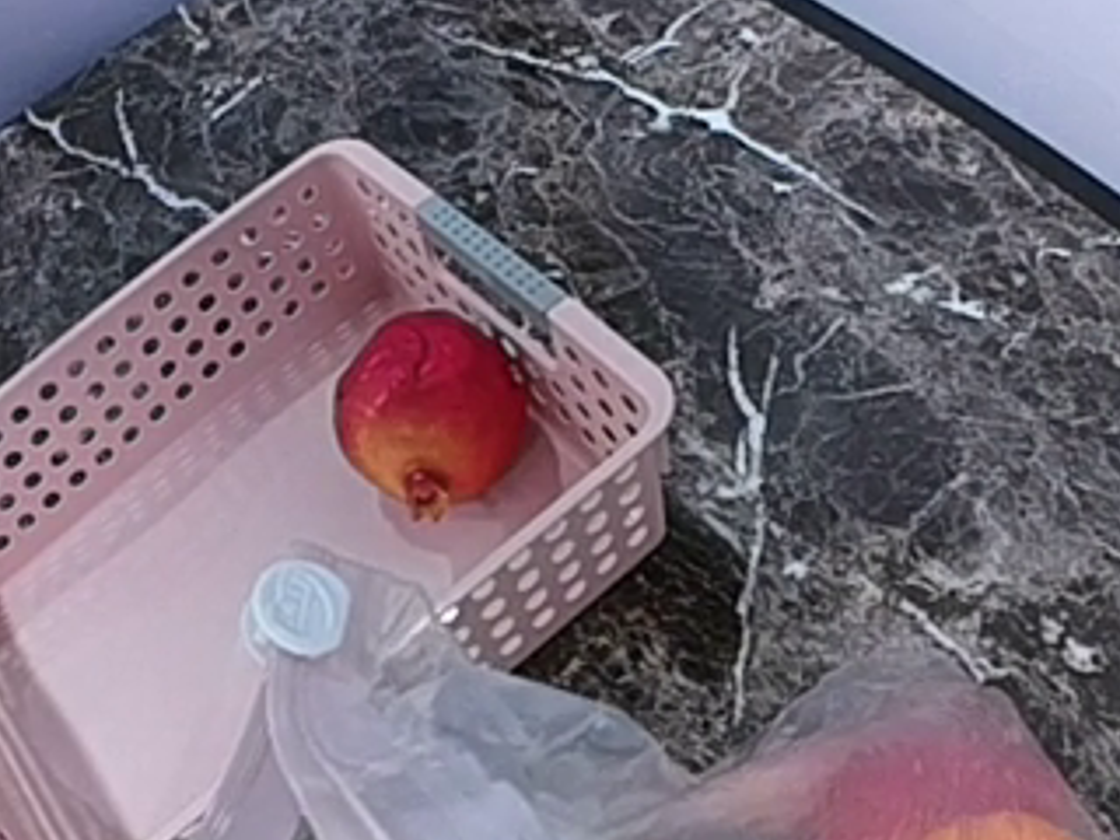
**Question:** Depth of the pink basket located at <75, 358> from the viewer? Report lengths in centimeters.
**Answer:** 45.4

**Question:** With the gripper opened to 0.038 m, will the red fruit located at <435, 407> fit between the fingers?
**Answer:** No.

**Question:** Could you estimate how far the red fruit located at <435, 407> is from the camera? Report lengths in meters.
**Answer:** 0.422

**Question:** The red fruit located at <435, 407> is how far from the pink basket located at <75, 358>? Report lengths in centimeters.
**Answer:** 15.3

